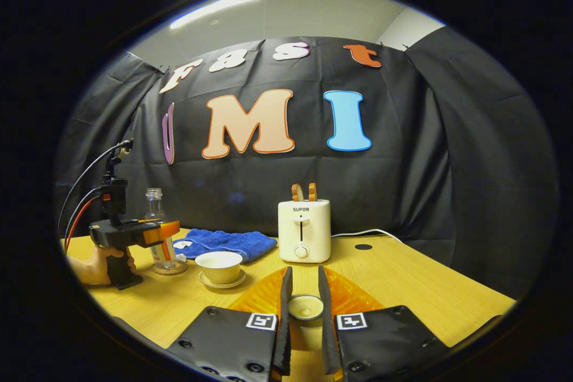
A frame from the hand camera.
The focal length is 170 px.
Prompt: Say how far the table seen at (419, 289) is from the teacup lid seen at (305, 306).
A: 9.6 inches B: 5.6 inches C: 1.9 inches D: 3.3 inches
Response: A

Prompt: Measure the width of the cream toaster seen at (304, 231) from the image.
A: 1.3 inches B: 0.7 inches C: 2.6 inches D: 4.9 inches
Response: D

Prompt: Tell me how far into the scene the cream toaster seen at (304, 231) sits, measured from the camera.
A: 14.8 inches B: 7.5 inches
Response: A

